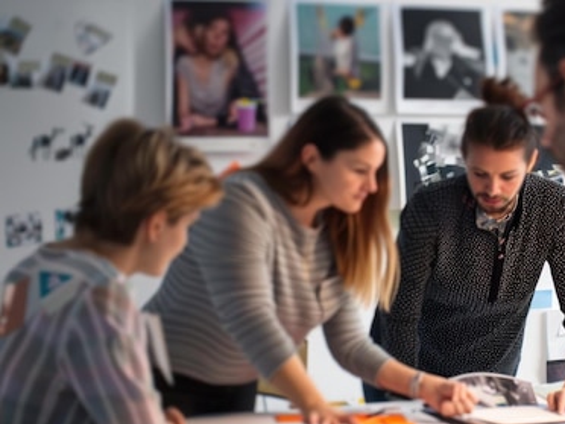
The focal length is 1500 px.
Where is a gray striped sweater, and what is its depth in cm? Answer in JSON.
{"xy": [255, 294], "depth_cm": 298.0}
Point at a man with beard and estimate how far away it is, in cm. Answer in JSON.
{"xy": [491, 260], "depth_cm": 376.0}
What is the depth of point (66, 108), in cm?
457.6
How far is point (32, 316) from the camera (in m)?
2.642
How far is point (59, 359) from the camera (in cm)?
261.3
